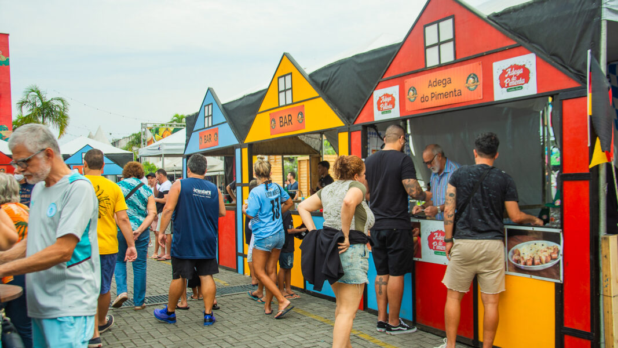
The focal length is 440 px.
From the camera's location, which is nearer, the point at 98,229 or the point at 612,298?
the point at 612,298

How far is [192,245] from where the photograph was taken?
491 cm

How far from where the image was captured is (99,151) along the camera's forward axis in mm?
4898

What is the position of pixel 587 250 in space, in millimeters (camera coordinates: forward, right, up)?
(3406, 2150, -588)

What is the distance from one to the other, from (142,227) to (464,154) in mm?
4507

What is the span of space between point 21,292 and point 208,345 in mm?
2250

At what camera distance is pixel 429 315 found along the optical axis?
15.3 feet

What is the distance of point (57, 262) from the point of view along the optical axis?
2145mm

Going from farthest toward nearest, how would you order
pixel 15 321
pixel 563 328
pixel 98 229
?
pixel 98 229
pixel 563 328
pixel 15 321

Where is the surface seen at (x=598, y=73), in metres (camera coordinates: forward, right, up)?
(3.21, 2.11, 0.73)

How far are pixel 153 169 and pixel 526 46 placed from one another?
2886 centimetres

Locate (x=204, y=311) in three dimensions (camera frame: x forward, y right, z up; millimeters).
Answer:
(5309, -1254, -1655)

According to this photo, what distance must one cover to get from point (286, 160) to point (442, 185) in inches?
314

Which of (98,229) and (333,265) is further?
(98,229)

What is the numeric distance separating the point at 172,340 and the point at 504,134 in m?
4.75

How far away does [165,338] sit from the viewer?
468 cm

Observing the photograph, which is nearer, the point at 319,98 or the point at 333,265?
the point at 333,265

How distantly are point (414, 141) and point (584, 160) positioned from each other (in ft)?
11.6

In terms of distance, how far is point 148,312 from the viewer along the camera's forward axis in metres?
5.68

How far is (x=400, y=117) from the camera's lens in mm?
4891

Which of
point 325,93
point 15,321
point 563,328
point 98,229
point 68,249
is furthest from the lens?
point 325,93

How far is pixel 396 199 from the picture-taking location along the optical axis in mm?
4586

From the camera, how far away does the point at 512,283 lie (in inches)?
153
